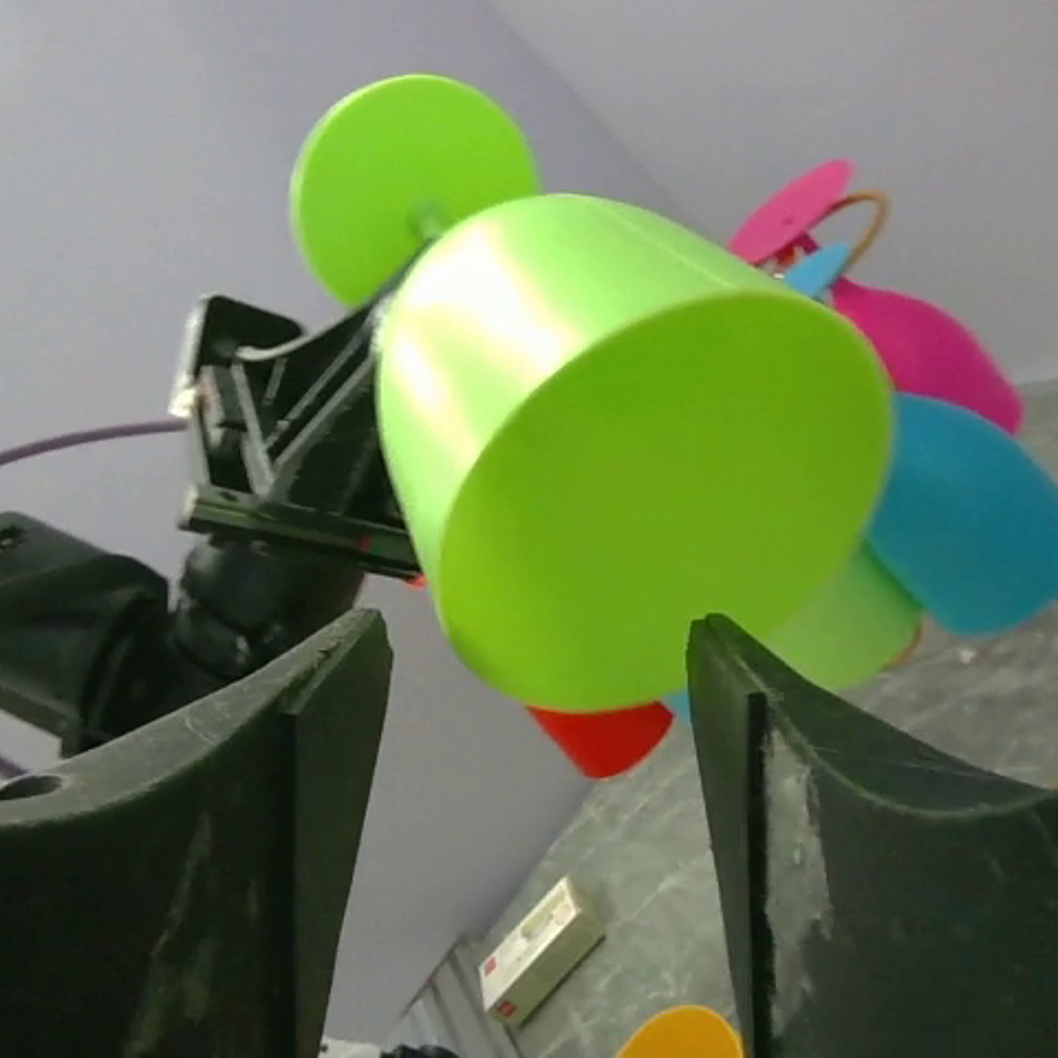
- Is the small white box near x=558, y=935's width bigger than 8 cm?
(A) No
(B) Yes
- A
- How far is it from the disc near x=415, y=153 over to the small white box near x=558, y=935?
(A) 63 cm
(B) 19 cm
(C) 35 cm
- A
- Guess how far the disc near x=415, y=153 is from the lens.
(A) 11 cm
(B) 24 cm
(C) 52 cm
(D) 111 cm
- B
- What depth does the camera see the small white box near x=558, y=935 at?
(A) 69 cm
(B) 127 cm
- A
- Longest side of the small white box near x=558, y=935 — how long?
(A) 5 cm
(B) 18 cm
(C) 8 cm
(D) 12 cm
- D
